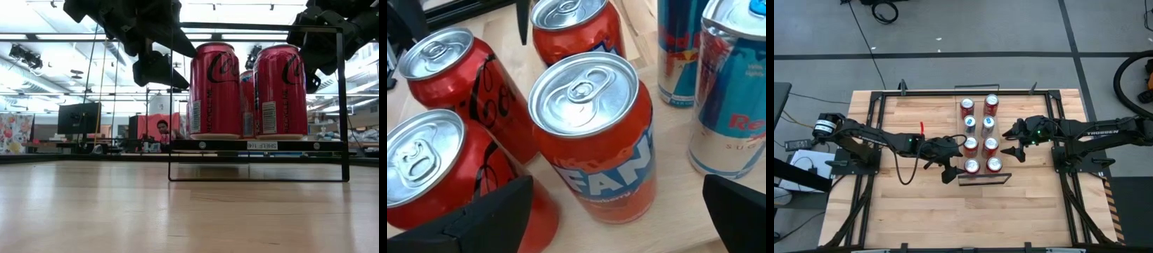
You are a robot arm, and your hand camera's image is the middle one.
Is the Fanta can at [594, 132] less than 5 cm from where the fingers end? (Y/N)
Y

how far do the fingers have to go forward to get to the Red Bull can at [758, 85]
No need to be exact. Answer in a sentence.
The remaining forward travel before the fingers are even with the Red Bull can at [758, 85] is 2 cm.

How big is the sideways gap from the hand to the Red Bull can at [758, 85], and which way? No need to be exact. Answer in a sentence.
With respect to the gripper tips, the lateral displacement of the Red Bull can at [758, 85] is 6 cm right.

